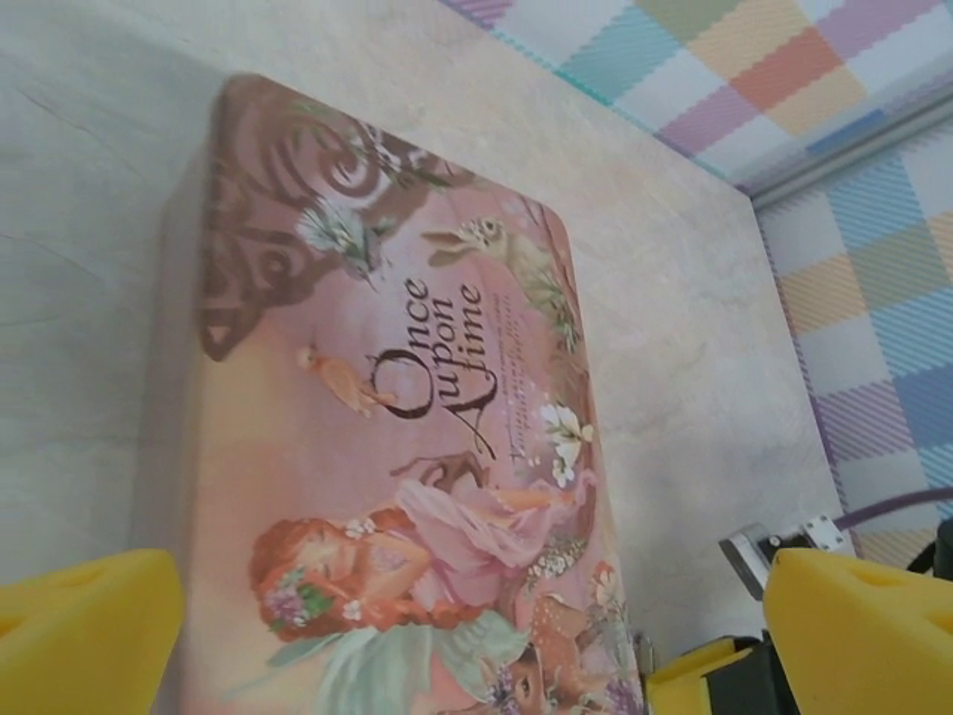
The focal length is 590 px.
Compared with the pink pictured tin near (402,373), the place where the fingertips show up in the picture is lower.
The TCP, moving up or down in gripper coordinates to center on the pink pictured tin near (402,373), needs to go 2.5 cm down.
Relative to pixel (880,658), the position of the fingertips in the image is higher.
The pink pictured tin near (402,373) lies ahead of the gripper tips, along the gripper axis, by 11.9 cm.
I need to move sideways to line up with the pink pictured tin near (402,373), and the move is 2.4 cm left.
